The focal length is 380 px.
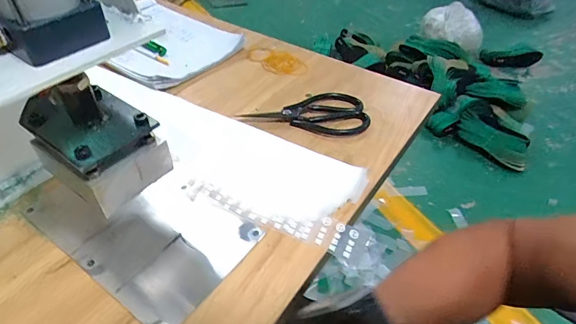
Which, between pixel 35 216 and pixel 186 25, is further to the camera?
pixel 186 25

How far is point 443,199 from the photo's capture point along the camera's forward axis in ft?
4.722

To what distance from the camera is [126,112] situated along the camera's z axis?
1.177ft

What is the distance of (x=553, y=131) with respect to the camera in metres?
1.649

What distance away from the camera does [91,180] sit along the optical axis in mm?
321

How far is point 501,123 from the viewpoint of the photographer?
1.623 m

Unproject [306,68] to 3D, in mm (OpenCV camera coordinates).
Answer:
(33, -169, 680)

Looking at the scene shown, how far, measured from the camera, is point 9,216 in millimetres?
419

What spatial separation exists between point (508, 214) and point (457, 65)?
726 mm

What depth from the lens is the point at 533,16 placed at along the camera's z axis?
1970 millimetres

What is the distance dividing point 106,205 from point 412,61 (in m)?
1.759

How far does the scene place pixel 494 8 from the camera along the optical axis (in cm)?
177.1

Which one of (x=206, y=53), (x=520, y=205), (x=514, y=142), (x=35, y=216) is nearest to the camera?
(x=35, y=216)

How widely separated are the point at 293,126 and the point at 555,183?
4.592ft

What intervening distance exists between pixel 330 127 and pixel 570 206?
1.394 metres

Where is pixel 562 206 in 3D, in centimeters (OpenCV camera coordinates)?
(104.3, 17.0, 143.2)

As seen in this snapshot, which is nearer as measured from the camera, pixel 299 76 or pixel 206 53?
pixel 299 76

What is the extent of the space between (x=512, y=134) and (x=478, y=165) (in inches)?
8.32

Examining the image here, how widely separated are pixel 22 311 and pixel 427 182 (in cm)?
141.3

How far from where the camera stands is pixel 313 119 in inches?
21.50

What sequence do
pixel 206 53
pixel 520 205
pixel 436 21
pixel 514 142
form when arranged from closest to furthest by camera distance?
pixel 206 53, pixel 520 205, pixel 514 142, pixel 436 21

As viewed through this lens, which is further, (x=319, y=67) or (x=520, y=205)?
(x=520, y=205)

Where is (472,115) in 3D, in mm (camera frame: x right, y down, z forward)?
(795, -200, 1621)
